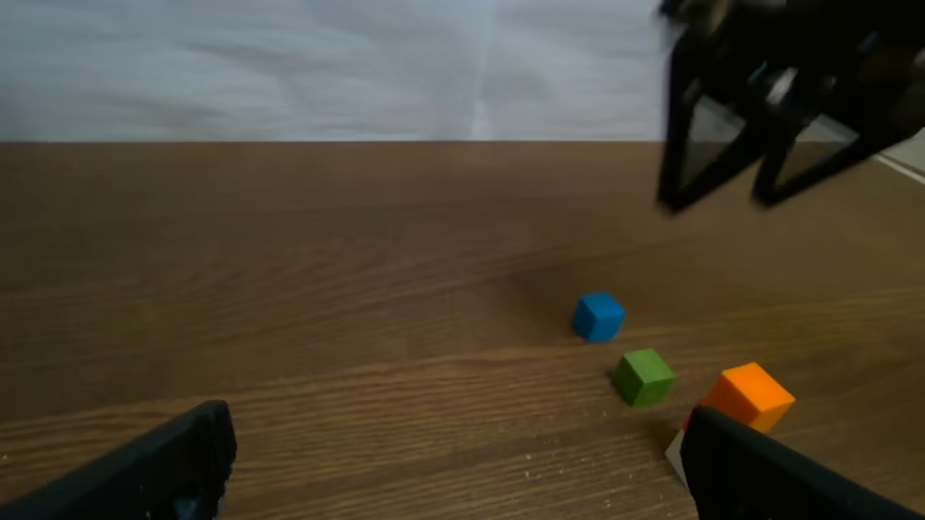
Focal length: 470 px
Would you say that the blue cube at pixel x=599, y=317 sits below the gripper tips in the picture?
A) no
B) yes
A
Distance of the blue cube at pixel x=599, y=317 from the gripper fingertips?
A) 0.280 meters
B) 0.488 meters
A
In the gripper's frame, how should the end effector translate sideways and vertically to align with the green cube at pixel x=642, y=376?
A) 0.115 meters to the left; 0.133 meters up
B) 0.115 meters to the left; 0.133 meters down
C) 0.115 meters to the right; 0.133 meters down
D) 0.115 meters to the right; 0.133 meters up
C
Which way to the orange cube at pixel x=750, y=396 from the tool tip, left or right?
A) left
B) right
B
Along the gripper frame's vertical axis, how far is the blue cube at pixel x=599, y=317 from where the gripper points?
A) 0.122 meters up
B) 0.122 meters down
B
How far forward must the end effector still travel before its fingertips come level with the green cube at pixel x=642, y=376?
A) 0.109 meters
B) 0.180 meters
B
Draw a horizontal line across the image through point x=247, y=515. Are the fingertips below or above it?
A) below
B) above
B
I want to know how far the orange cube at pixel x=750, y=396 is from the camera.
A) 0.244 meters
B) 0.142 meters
A
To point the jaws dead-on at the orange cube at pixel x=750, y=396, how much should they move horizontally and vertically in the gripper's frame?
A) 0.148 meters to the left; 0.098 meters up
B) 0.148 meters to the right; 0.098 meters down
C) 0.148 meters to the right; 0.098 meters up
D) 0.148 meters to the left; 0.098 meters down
B
